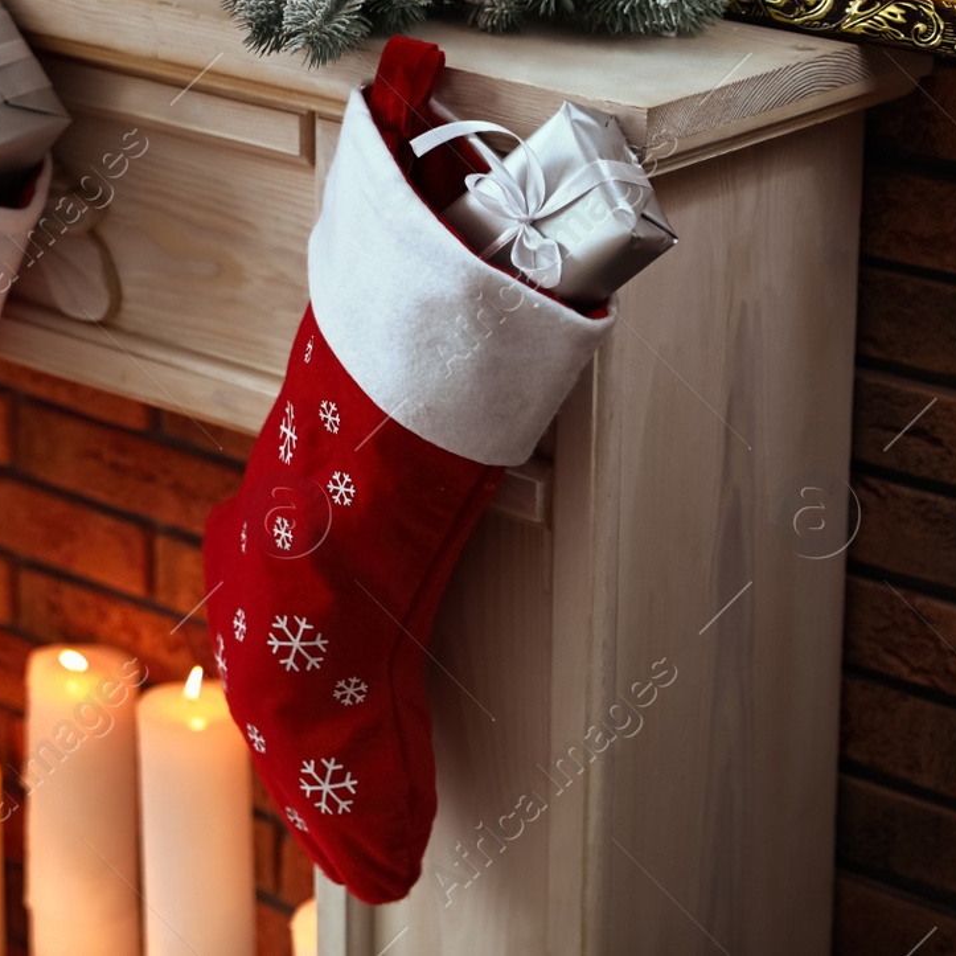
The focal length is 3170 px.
the red christmas stocking @ 377,489 max extent	38 cm
true width of the silver wrapped gift box @ 567,210	9 cm
